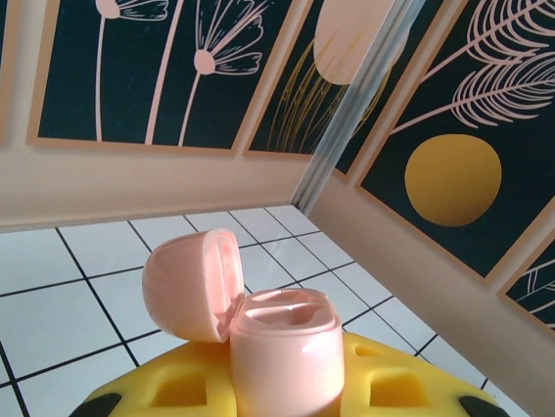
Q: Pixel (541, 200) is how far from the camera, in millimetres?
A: 634 millimetres
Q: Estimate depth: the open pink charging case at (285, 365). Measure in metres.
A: 0.063 metres
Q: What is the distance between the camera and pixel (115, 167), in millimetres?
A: 556 millimetres
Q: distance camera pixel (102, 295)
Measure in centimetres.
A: 45.0 centimetres
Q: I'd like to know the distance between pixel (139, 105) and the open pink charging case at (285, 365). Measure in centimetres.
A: 52.2 centimetres
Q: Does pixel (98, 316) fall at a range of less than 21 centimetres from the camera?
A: no
